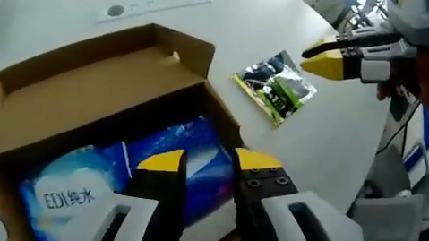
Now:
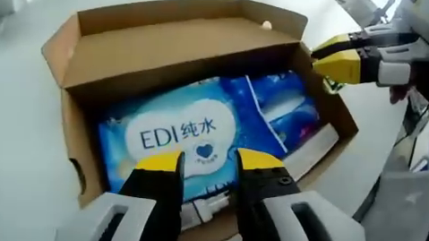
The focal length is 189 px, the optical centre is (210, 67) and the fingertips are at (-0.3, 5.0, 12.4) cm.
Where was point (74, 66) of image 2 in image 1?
out of view
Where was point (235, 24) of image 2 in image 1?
[144, 60]
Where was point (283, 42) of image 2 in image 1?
[187, 85]
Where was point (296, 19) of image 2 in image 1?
[201, 48]
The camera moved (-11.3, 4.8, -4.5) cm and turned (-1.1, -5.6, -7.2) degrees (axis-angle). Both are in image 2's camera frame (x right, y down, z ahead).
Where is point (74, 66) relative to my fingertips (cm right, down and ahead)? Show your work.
Match in image 1: out of view, so can't triangulate
Depth by eye ≈ 15.5 cm
Right of the camera ≈ -13.7 cm
Down from the camera ≈ -0.1 cm
Offset = (right, down, depth) - fingertips = (-13.7, -0.1, 15.5) - (-0.3, 5.0, 12.4) = (-13.4, -5.1, 3.1) cm
Is that point where the fingertips would close? no
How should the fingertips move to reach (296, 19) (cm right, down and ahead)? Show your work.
Match in image 1: (201, 48)
Lens distortion: too large to triangulate
Depth by eye ≈ 25.8 cm
Right of the camera ≈ 12.9 cm
Down from the camera ≈ -7.3 cm
Offset = (right, down, depth) - fingertips = (12.9, -7.3, 25.8) - (-0.3, 5.0, 12.4) = (13.2, -12.3, 13.4) cm
Is that point where the fingertips would close? no
